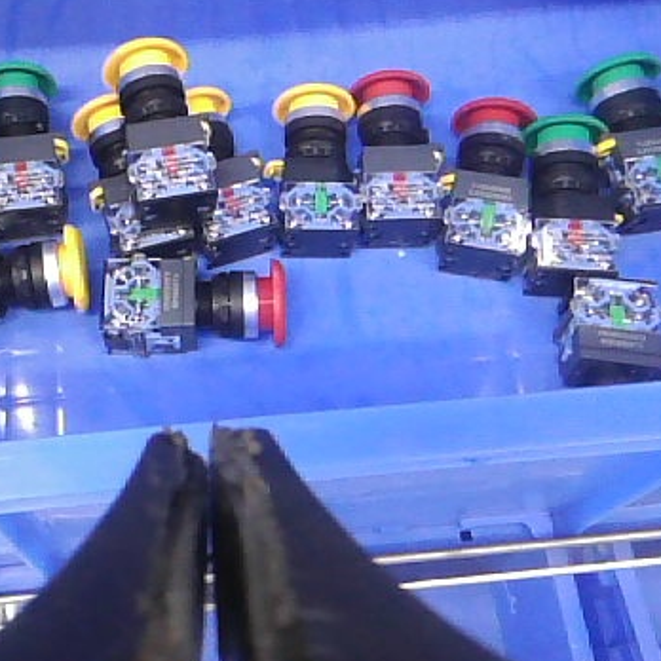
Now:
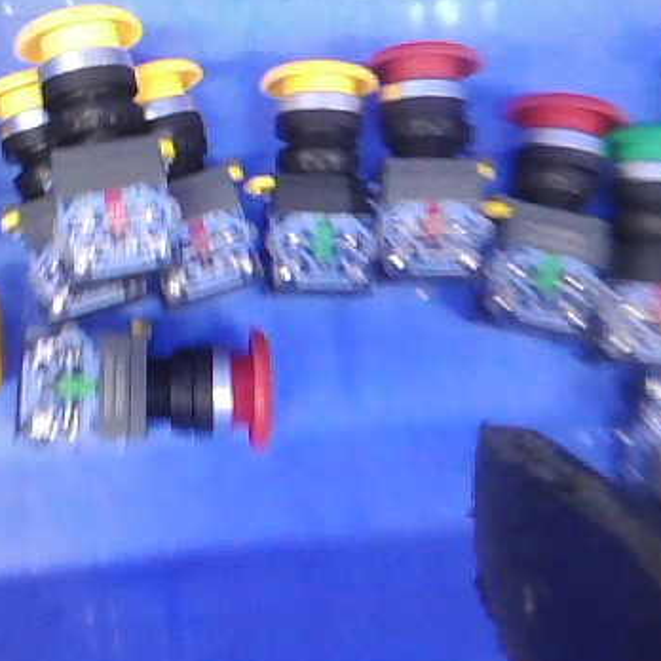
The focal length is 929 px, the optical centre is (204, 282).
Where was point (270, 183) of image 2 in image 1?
[281, 164]
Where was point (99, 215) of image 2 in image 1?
[159, 163]
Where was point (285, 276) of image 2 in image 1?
[294, 224]
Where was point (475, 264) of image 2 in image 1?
[433, 213]
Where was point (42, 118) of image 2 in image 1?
[119, 122]
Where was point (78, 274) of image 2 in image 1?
[145, 203]
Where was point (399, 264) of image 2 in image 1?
[376, 215]
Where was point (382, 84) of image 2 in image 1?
[359, 105]
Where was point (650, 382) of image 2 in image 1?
[574, 289]
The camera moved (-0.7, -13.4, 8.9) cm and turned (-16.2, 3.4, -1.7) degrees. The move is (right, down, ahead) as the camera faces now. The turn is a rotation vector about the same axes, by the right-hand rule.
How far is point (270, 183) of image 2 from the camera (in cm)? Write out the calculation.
In image 1: (281, 164)
Lens distortion: small
Without the rotation = (281, 164) rotated by (16.2, -3.4, 1.7) degrees = (237, -118)
Shift in y = -118 - 183 = -301 px
Pixels from centre = -118 - 282 = -400 px
Depth = (focal length * move down - pixels from centre * move ahead) / shift = (929 * (-13.4) - (-400) * 8.9) / (-301) = (-12448.6 - (-3560)) / (-301) = -8888.6 / (-301) = 29.5 cm
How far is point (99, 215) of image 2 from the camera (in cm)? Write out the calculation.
In image 1: (159, 163)
Lens distortion: small
Without the rotation = (159, 163) rotated by (16.2, -3.4, 1.7) degrees = (105, -126)
Shift in y = -126 - 215 = -341 px
Pixels from centre = -126 - 282 = -408 px
Depth = (focal length * move down - pixels from centre * move ahead) / shift = (929 * (-13.4) - (-408) * 8.9) / (-341) = (-12448.6 - (-3631.2)) / (-341) = -8817.4 / (-341) = 25.9 cm
